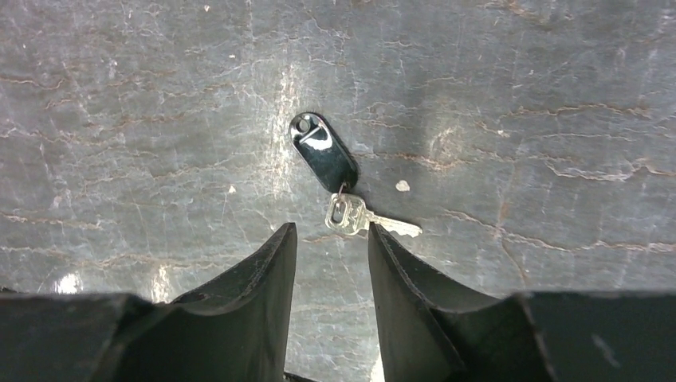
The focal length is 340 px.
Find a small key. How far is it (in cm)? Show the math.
Pixel: (348, 215)
Endpoints: (328, 209), (420, 233)
Size in the image = sqrt((420 - 328)^2 + (233 - 209)^2) = 95 px
True size: about 5.3 cm
Distance from the camera = focal length * true size / size in the image = 340 * 5.3 / 95 = 19.0 cm
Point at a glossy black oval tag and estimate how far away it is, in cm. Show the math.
Pixel: (316, 141)
Endpoints: (296, 115), (349, 188)
Size in the image = sqrt((349 - 296)^2 + (188 - 115)^2) = 90 px
True size: about 4.8 cm
Distance from the camera = focal length * true size / size in the image = 340 * 4.8 / 90 = 18.1 cm
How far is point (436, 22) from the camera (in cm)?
15.8
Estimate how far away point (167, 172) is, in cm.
20.5
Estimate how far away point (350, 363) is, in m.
0.225
